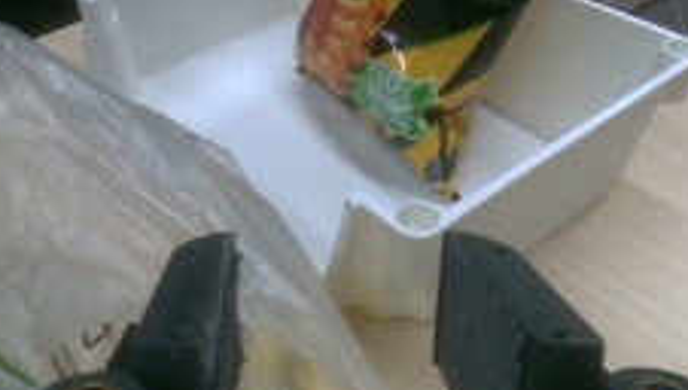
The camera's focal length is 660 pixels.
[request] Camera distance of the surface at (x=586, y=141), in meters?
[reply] I'd say 0.292 m.
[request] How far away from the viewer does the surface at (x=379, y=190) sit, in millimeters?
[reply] 370 mm, roughly.
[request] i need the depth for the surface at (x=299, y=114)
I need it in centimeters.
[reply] Looks like 42.3 cm.
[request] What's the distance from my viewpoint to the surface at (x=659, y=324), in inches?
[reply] Depth: 11.9 in.
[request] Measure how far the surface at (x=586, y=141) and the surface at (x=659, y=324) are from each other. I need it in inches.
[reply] Estimated: 3.5 in.
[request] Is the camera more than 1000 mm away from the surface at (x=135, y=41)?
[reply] No
